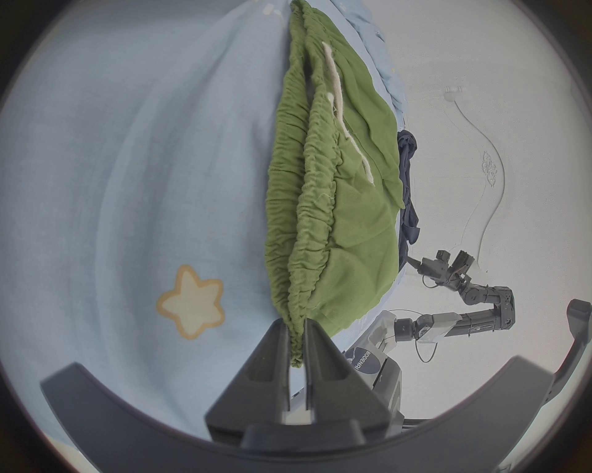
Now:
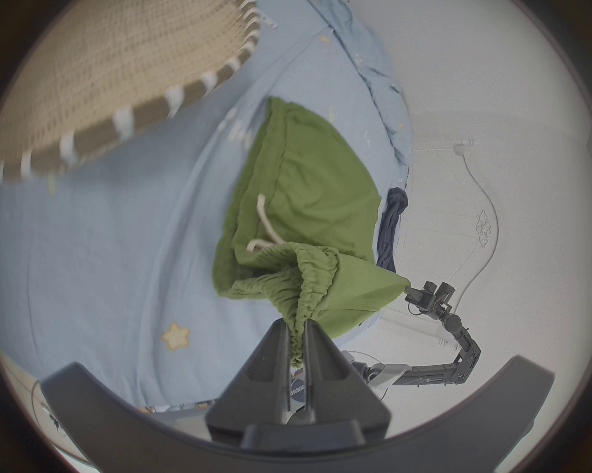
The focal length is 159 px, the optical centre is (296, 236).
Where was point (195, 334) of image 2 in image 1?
[235, 293]
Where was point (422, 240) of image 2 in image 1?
[432, 187]
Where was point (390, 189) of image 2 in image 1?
[398, 132]
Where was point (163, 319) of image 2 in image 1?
[158, 259]
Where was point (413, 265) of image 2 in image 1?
[428, 214]
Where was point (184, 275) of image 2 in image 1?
[207, 149]
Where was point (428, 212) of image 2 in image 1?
[432, 159]
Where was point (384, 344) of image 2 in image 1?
[416, 298]
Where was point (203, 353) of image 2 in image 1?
[255, 335]
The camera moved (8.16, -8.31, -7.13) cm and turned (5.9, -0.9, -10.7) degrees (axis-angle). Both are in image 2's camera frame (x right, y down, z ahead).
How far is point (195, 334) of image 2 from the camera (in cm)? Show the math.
Match in image 1: (235, 293)
Lens distortion: too large to triangulate
Depth ≈ 15.3 cm
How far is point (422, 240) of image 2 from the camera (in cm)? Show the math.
Match in image 1: (432, 187)
Lens distortion: too large to triangulate
Depth ≈ 84.3 cm
